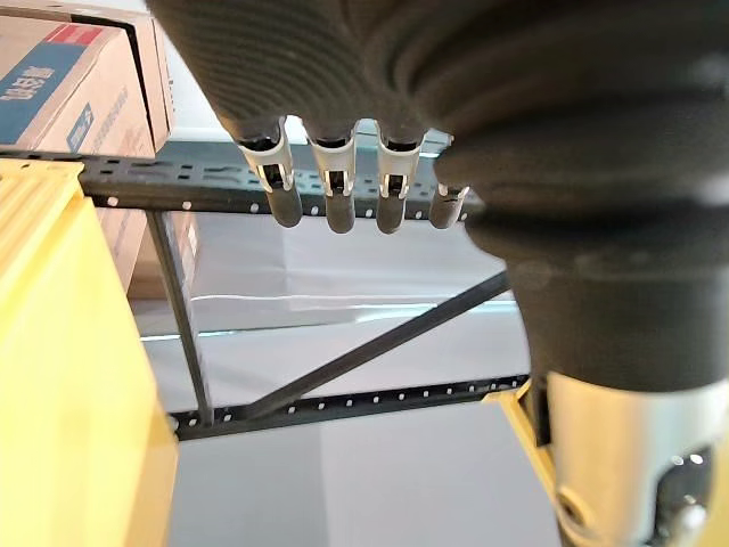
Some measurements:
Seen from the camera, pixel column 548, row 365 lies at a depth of 6.6 cm.
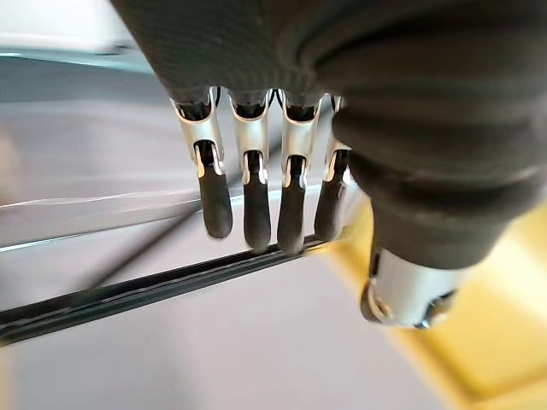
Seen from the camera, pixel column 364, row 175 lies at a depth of 7.6 cm.
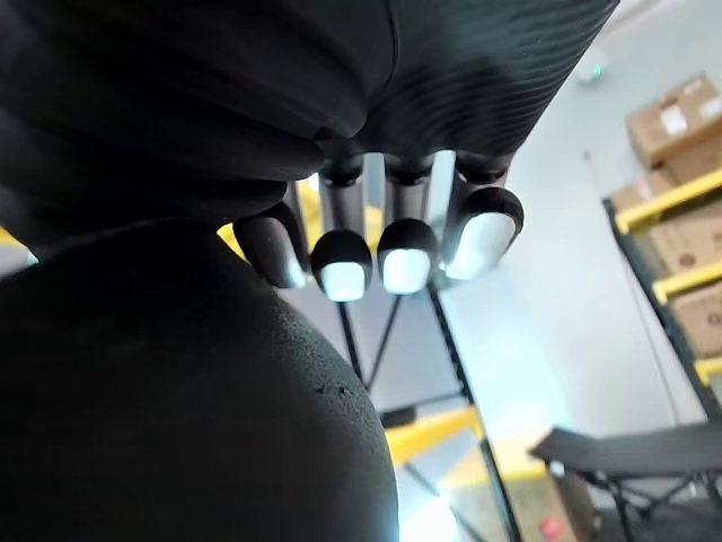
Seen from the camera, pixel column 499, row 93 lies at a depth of 7.4 cm.
